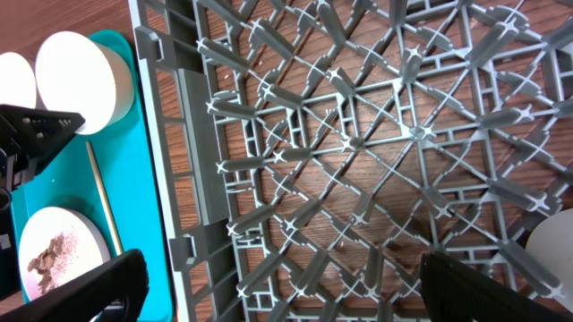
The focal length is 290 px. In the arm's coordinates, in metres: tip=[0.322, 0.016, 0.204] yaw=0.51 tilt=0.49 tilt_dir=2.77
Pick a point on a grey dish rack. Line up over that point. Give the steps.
Grey dish rack: at (359, 142)
Going straight down, the gripper lands at: (351, 185)
Gap right in the image ≈ 0.008 m
Gap up in the image ≈ 0.041 m
Image right, in the arm's axes = (cos(yaw), sin(yaw)) = (cos(0.51), sin(0.51)) = (0.873, 0.488)
Image up, in the arm's axes = (-sin(yaw), cos(yaw)) = (-0.488, 0.873)
Move = gap right × image right + gap up × image up = 0.008 × (0.873, 0.488) + 0.041 × (-0.488, 0.873) = (-0.013, 0.040) m
Goal = tip + move = (0.322, 0.016) + (-0.013, 0.040) = (0.309, 0.056) m
Length of the move = √((-0.013)² + 0.040²) = 0.042 m
Lined up already (within 0.02 m)? 0.042 ≥ 0.02, so no
